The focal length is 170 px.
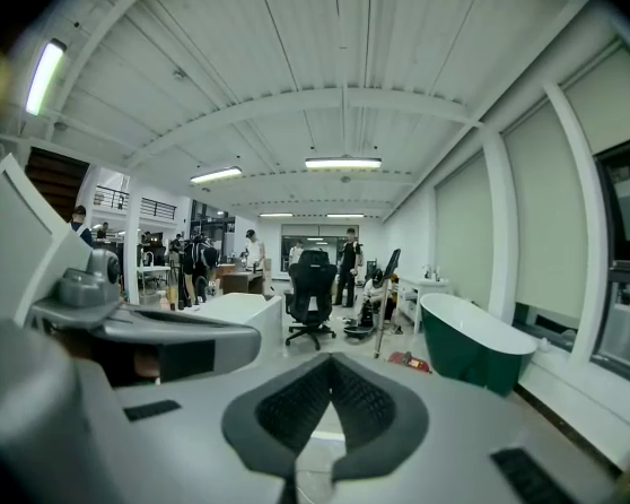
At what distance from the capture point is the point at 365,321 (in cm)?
244.2

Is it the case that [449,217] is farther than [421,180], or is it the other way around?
[421,180]

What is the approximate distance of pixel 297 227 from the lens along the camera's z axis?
510.9cm

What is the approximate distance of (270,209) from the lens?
5.156 meters

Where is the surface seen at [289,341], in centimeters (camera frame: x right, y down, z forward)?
(-33.0, 109.3, 192.7)

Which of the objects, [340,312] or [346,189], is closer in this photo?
[340,312]

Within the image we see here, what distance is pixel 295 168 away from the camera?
342.7 centimetres

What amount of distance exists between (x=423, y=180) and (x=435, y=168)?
0.504 meters

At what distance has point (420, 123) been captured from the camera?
175.7 centimetres

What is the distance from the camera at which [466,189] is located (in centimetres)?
187.4

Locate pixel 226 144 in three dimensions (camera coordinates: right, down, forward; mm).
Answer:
(-1519, -1827, 2534)

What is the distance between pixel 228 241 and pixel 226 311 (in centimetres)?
414.9

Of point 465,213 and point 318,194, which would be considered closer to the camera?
point 465,213

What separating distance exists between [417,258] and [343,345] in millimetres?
2543

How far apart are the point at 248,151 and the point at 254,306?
8.808 ft

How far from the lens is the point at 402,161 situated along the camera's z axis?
2.732 metres

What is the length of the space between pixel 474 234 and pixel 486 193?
56.1 centimetres

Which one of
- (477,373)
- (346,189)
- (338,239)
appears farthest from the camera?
(338,239)

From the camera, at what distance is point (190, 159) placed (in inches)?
112.62

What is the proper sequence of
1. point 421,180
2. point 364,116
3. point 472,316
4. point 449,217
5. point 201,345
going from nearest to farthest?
point 201,345, point 472,316, point 364,116, point 449,217, point 421,180

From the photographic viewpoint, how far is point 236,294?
2121mm

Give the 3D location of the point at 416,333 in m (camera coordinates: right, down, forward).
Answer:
(1.466, 1.192, 2.062)

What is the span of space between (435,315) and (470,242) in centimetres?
138.4
